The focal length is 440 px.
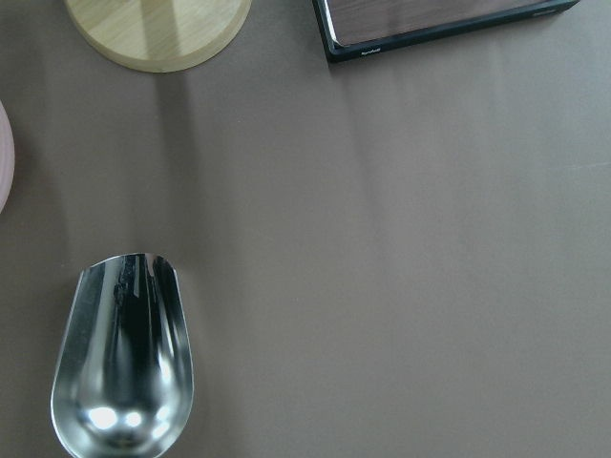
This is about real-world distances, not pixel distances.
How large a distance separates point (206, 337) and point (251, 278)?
5.8cm

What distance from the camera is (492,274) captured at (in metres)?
0.356

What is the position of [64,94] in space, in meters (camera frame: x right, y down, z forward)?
(-0.192, -0.105, 0.349)

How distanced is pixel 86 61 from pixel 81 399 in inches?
10.11

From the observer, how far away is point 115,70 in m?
0.352

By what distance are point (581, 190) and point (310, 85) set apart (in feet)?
0.782

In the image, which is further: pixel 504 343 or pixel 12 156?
pixel 504 343

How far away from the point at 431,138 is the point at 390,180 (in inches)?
1.91

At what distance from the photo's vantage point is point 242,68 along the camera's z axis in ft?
1.168

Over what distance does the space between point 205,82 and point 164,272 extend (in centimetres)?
15.4

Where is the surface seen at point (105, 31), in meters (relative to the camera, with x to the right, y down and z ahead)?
(-0.156, -0.153, 0.342)

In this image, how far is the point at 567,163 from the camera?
0.362 metres

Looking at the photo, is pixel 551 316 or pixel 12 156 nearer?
pixel 12 156

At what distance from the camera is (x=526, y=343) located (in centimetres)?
35.4

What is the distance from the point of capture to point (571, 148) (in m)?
0.363

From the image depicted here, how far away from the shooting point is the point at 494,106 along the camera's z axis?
362 mm

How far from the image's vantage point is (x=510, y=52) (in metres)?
0.365

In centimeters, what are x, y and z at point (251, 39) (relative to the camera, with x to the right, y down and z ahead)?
(-4.5, -15.2, 35.7)

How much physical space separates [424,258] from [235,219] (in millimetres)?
154

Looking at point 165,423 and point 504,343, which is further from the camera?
point 504,343

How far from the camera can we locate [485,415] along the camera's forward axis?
35.1 cm
